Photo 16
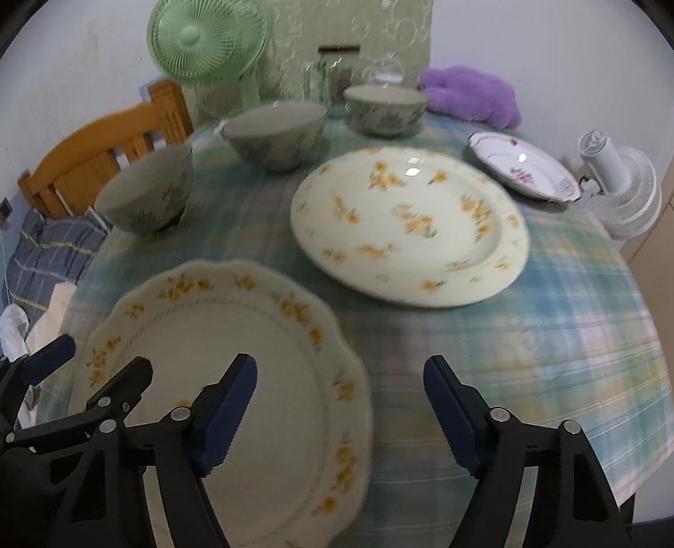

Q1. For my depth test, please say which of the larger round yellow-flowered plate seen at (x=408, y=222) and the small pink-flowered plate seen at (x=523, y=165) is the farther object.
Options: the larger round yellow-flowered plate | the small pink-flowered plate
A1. the small pink-flowered plate

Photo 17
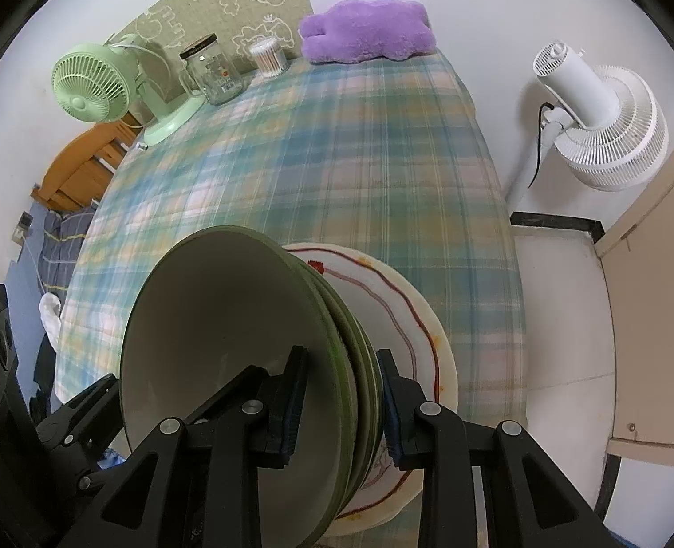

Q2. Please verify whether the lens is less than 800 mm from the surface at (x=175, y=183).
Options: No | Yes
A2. Yes

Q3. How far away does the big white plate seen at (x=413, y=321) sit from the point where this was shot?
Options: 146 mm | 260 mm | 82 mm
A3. 146 mm

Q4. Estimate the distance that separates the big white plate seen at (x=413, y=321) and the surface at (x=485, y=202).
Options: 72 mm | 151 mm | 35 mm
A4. 151 mm

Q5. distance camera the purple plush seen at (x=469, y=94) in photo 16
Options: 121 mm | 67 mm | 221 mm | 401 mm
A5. 401 mm

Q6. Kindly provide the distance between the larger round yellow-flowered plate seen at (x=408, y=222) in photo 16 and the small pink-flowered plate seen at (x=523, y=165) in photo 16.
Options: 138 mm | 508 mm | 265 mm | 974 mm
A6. 265 mm

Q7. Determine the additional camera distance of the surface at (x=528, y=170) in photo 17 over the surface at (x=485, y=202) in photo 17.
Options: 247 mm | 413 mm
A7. 247 mm

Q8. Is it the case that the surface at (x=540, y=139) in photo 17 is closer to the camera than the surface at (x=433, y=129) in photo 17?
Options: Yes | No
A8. No

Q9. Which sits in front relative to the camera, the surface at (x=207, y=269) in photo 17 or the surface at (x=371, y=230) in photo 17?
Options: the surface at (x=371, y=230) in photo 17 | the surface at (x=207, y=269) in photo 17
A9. the surface at (x=207, y=269) in photo 17

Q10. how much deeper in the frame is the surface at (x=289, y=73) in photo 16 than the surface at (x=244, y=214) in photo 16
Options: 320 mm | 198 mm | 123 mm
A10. 198 mm

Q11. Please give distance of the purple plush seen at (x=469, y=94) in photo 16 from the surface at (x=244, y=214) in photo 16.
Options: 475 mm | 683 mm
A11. 475 mm

